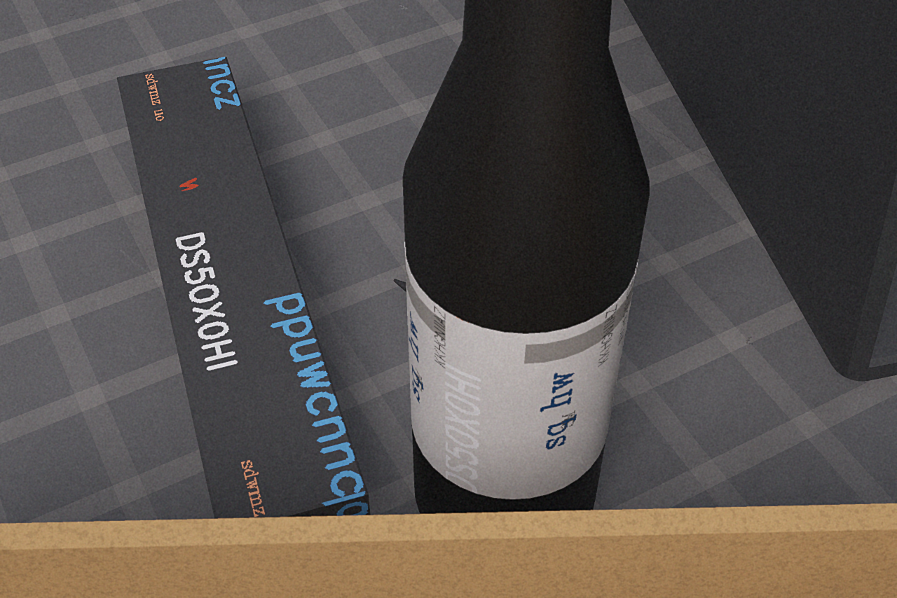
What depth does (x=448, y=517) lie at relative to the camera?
0.248 metres

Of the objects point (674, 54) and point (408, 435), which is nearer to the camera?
point (408, 435)

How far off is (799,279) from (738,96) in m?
0.073

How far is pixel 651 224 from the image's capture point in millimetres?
473

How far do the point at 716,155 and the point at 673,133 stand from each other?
2.5 centimetres

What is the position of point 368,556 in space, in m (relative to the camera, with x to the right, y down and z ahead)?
(-0.017, 0.054, 0.249)

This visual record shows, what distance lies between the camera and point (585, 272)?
0.275 metres

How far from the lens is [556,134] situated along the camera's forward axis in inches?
10.00

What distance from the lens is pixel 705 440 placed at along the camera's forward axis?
40.5 cm

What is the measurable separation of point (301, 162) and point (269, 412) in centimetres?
15.9

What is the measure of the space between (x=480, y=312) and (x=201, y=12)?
337 mm

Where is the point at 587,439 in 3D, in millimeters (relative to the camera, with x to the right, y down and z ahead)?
(39, 40, 335)

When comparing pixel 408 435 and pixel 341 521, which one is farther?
pixel 408 435

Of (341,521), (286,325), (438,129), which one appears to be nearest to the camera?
(341,521)

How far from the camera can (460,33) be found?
555 millimetres

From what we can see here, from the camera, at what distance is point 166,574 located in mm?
252

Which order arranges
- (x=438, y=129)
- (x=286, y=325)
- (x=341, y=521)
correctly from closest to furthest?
(x=341, y=521)
(x=438, y=129)
(x=286, y=325)

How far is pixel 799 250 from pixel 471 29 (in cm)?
21.9

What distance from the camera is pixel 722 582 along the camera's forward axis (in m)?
0.262

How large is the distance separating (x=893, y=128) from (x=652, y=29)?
0.217m

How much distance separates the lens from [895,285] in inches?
17.15

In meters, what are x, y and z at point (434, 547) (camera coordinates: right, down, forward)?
(-0.003, 0.052, 0.247)

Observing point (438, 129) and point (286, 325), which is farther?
point (286, 325)
